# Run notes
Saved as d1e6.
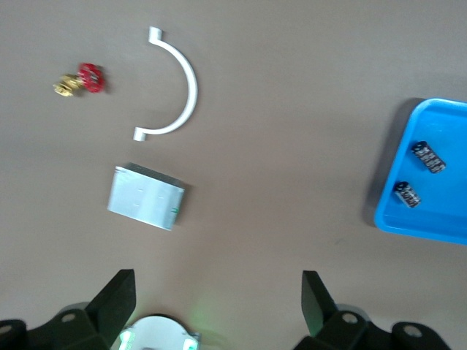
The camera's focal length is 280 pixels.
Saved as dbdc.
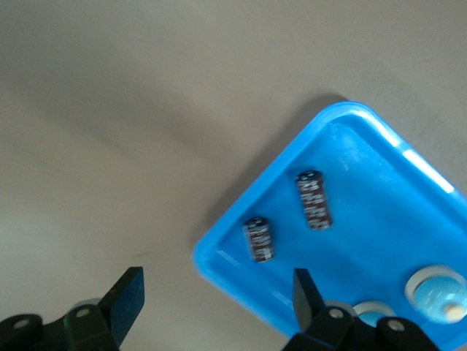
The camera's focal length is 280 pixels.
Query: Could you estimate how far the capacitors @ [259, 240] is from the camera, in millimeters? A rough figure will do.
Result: 324 millimetres
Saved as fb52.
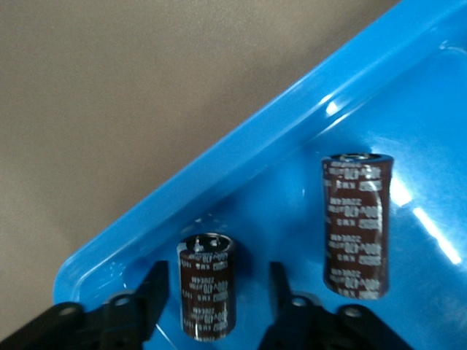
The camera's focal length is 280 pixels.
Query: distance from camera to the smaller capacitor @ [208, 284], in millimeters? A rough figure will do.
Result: 131 millimetres
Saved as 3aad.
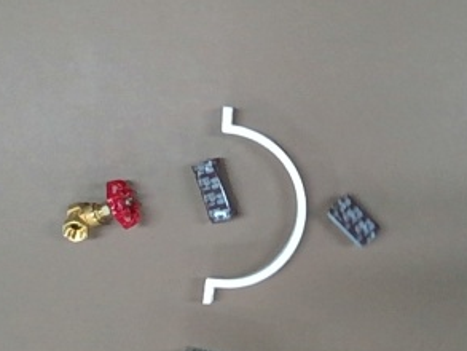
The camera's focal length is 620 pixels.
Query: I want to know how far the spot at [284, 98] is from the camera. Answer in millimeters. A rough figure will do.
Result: 630 millimetres
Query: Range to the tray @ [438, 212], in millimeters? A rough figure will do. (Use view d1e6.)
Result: 571 millimetres
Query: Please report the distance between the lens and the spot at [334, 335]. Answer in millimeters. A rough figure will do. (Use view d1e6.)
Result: 93 millimetres
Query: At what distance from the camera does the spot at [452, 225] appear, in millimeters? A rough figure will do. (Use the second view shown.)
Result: 318 millimetres
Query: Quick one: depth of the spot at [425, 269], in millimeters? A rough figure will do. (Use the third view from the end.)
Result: 335 millimetres
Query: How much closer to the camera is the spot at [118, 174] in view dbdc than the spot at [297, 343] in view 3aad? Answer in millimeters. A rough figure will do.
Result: 296 millimetres
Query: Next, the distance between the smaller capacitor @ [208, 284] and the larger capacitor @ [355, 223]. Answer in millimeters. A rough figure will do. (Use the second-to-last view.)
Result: 71 millimetres
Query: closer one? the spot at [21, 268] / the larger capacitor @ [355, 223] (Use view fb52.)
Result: the larger capacitor @ [355, 223]
